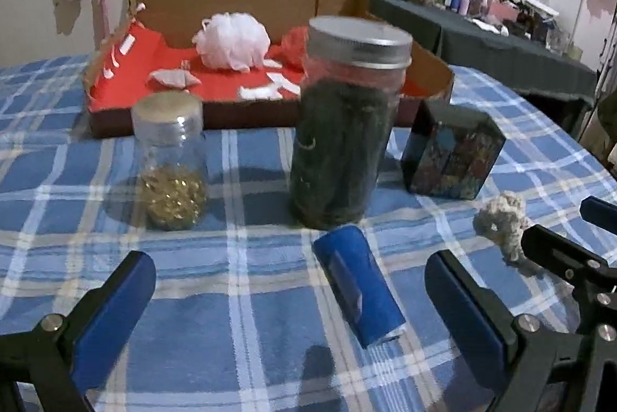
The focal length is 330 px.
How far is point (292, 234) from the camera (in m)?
0.203
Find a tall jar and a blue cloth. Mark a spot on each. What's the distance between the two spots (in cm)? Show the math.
Tall jar: pixel (355, 64), depth ≈ 14.6 cm
Blue cloth: pixel (40, 243), depth ≈ 16.6 cm
Difference in the image plane ≈ 21.9 cm
Depth difference = 16.6 - 14.6 = 2.0 cm
Straight-line distance = √(difference in the image plane² + depth difference²) = √(21.9² + 2.0²) = 22.0 cm
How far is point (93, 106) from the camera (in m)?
0.238
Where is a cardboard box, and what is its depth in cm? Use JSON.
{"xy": [453, 149], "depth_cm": 22.5}
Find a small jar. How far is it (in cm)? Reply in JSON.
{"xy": [168, 120], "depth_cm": 15.8}
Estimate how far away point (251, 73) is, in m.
0.400
